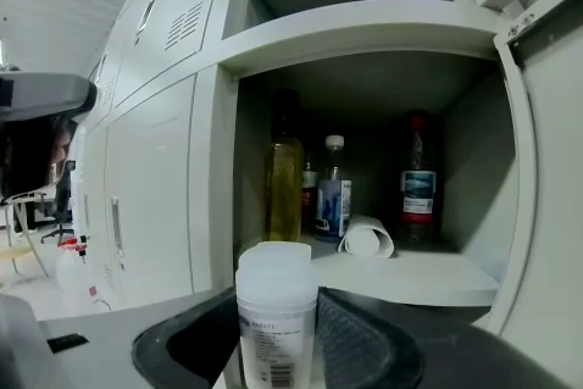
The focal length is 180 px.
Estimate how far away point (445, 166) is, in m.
0.256
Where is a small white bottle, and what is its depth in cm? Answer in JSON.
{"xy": [277, 281], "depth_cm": 8.1}
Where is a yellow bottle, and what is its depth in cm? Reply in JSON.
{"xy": [284, 153], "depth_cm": 20.2}
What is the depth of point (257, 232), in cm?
29.0
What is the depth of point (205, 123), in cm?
16.2
